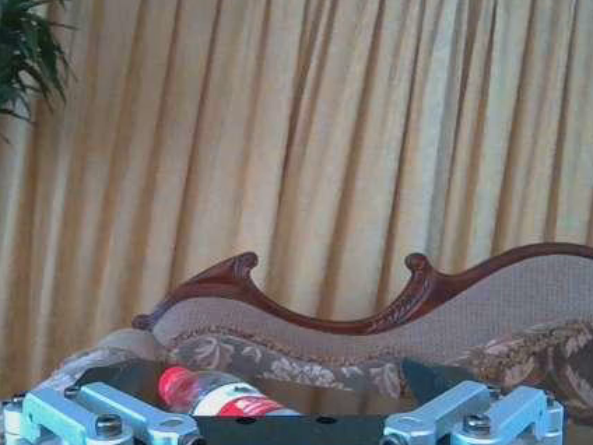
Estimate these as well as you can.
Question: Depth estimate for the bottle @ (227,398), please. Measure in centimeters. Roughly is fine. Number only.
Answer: 37

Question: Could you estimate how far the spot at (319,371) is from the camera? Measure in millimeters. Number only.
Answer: 1581

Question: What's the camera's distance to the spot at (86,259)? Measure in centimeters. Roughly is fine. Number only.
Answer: 229

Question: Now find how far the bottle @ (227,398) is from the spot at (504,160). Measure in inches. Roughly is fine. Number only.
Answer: 90

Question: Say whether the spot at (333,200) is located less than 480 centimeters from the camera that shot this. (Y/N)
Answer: Y

